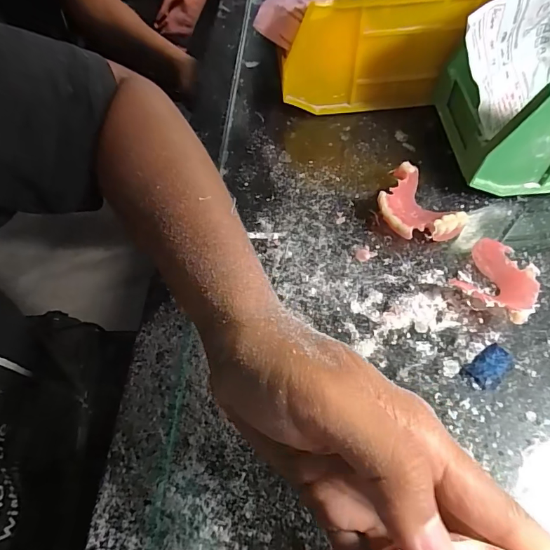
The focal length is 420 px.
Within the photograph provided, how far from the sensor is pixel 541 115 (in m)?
0.24

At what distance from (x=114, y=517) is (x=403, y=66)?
34.6 centimetres

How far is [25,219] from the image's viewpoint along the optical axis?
1.21 meters

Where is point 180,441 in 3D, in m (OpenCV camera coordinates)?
(-0.050, 0.088, 0.222)

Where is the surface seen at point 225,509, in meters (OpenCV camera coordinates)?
(-0.024, 0.115, 0.205)

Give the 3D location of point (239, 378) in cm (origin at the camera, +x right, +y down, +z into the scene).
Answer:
(-1.2, 3.6, 14.7)

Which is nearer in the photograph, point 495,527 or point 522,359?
point 495,527

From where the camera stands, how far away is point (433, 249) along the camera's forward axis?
10.88 inches

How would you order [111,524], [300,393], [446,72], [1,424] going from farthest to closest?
[446,72], [1,424], [111,524], [300,393]

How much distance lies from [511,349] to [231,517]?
0.577 ft

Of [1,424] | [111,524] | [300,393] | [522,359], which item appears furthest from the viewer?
[1,424]

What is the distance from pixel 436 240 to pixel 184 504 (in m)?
0.21

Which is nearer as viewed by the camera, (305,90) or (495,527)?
(495,527)

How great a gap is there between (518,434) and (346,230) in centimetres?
15.4

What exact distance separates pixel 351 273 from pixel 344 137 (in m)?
0.12

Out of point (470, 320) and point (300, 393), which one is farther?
point (470, 320)

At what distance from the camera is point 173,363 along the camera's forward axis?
0.25 meters

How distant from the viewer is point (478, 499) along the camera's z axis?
0.445 feet

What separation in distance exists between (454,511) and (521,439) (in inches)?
4.01

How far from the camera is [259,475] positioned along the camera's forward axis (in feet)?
0.69

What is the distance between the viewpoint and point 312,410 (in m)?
0.13

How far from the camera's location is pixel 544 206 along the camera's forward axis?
0.950 ft

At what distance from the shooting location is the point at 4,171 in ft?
0.71
